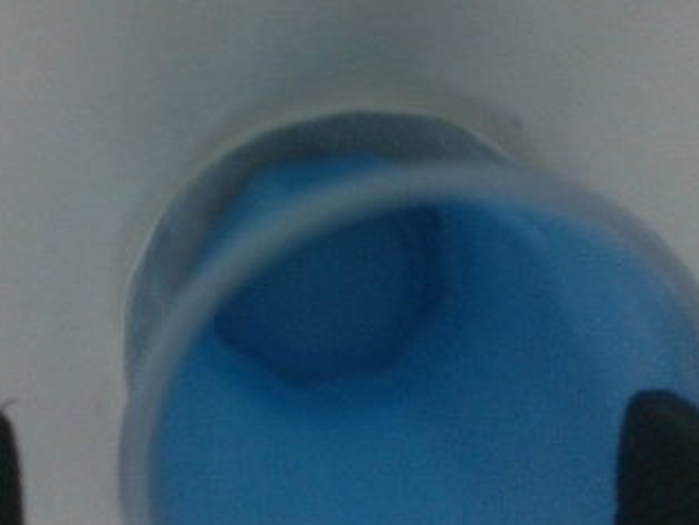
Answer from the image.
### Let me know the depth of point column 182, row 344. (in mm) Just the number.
191

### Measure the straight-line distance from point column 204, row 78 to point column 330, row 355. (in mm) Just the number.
60

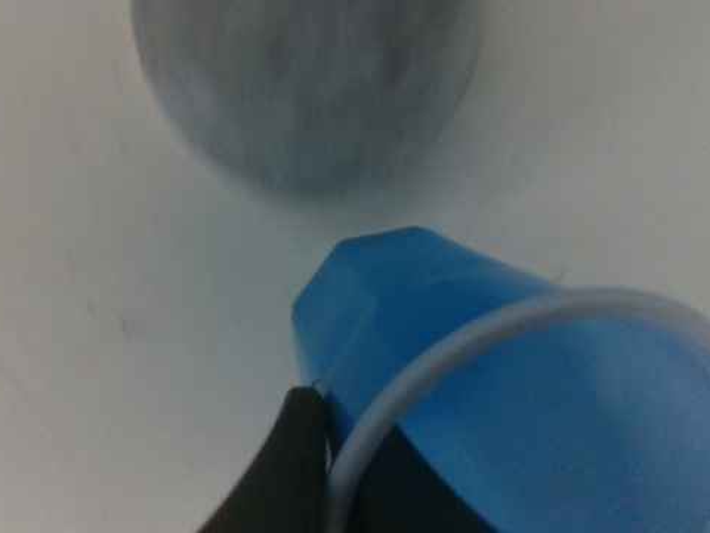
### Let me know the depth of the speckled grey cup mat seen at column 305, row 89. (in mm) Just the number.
177

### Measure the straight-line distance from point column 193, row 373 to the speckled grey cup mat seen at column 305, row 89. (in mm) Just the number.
94

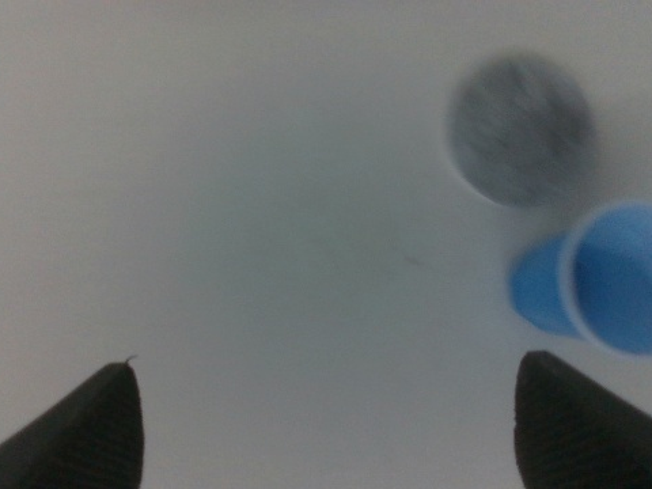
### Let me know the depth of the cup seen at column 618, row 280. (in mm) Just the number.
305

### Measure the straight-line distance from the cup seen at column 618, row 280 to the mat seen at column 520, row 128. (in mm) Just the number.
95

